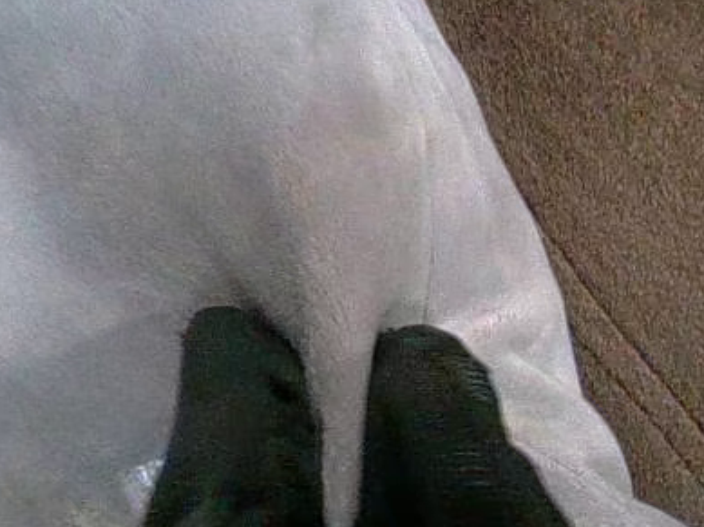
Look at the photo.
What's the camera depth reading for point (17, 194) (cm)? Roughly is fine.
9 cm
In this picture, how far from the camera is point (274, 301) (cm)? Roughly is fine.
8 cm
Estimate the camera's range to point (560, 397). [cm] Roughly is fine.
13 cm
From this vantage point, how far off is point (364, 290) (cm)? Roughly is fine.
8 cm
Checking: how far is point (498, 290) from my camera right now (cm)? Roughly is fine.
12 cm
I want to know how far point (384, 522) is from the camera. [cm] Roughly is fine.
7 cm
Is point (437, 480) in excess of 3 cm from the lens?
yes
